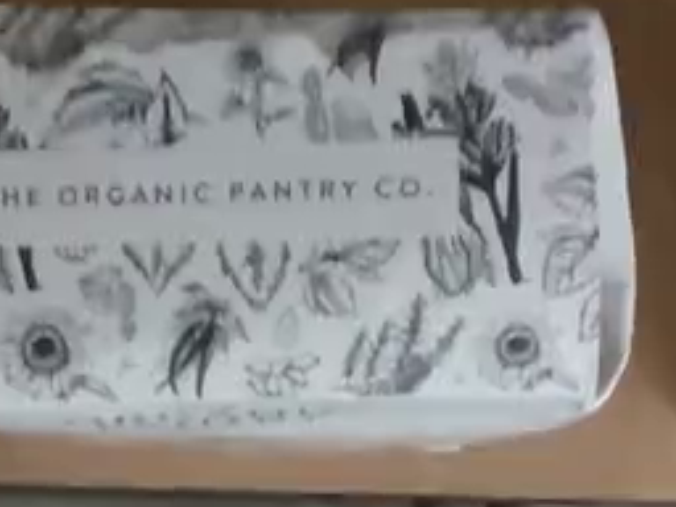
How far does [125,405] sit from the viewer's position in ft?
0.793

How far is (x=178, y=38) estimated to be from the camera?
240mm

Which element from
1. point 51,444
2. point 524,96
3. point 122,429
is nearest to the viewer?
point 524,96

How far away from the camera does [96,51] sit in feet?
0.785

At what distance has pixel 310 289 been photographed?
23.7 cm

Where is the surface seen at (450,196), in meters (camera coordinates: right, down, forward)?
(0.016, -0.008, 0.236)

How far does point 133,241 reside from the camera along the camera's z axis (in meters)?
0.237

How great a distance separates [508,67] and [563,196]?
0.020 metres

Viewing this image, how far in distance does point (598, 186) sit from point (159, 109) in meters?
0.065

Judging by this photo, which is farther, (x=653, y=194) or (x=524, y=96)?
(x=653, y=194)

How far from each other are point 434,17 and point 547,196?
0.032 m

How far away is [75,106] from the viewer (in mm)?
238

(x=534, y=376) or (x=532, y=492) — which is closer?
(x=534, y=376)

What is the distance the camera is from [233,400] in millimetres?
241

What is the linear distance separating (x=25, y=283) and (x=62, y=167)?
0.72 inches

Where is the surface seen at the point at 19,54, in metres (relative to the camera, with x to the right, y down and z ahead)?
(-0.048, -0.030, 0.241)

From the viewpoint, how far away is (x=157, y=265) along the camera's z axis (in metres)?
0.237

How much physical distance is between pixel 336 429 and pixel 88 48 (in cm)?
9.4

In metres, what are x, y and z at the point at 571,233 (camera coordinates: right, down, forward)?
(0.034, -0.003, 0.236)

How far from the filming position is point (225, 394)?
0.786 ft

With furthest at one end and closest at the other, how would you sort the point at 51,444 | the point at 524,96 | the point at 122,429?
1. the point at 51,444
2. the point at 122,429
3. the point at 524,96

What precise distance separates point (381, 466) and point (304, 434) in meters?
0.110

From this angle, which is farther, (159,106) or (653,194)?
(653,194)
